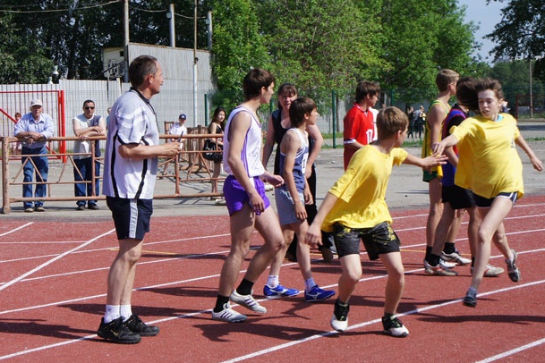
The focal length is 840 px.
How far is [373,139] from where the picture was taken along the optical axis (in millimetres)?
8671

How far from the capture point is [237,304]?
7.05 meters

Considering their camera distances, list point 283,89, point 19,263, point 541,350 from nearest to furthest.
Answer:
point 541,350 → point 283,89 → point 19,263

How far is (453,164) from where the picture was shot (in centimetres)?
769

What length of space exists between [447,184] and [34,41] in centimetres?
4951

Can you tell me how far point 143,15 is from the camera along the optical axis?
59.7 m

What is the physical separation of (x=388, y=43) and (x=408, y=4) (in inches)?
124

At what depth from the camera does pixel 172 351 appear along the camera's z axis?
5.90 meters

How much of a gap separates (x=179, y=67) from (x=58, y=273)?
3171 cm

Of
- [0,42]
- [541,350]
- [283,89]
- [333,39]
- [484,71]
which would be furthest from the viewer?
[484,71]

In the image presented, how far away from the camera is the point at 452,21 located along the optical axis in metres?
61.7

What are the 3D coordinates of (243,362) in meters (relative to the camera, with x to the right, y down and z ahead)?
(-0.19, 1.20, 5.57)

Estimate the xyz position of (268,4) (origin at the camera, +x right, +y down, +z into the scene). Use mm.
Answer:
(-184, -9171, 43153)

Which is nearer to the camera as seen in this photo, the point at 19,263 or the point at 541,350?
the point at 541,350

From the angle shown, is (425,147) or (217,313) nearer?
(217,313)

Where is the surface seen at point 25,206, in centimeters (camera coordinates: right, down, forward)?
(-423, 43, 1461)

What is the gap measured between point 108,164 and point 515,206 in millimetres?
9009

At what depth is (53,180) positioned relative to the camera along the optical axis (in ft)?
70.4

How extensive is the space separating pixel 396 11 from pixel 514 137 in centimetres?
5284

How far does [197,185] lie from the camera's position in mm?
18893

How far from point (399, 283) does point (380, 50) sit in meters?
46.7

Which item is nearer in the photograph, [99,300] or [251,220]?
[251,220]

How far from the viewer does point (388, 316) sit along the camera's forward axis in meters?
6.05
